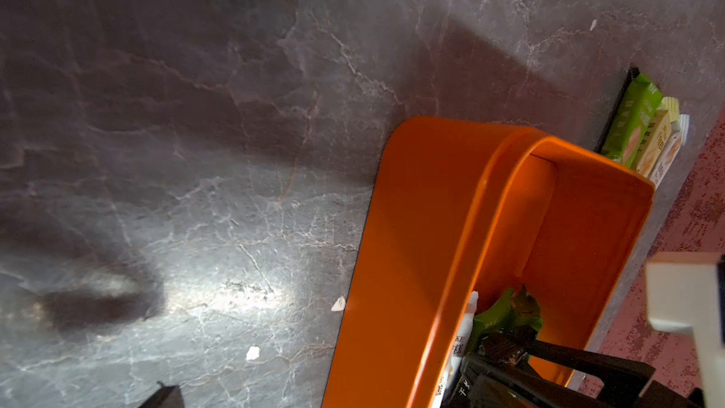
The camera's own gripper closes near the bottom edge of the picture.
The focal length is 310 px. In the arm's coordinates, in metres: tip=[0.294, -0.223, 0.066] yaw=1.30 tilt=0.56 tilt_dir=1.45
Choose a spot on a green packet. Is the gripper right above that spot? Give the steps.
Green packet: pixel (641, 98)
Going straight down, the gripper lands at: (265, 304)
Gap right in the image ≈ 0.323 m
Gap up in the image ≈ 0.078 m
Image right, in the arm's axes = (cos(yaw), sin(yaw)) = (cos(1.30), sin(1.30)) = (0.267, 0.964)
Image up, in the arm's axes = (-sin(yaw), cos(yaw)) = (-0.964, 0.267)
Move = gap right · image right + gap up · image up = 0.323 · (0.267, 0.964) + 0.078 · (-0.964, 0.267) = (0.011, 0.332) m
Goal = tip + move = (0.294, -0.223) + (0.011, 0.332) = (0.305, 0.109) m
Length of the move = √(0.011² + 0.332²) = 0.332 m
Lined up (within 0.02 m)? 0.332 ≥ 0.02, so no
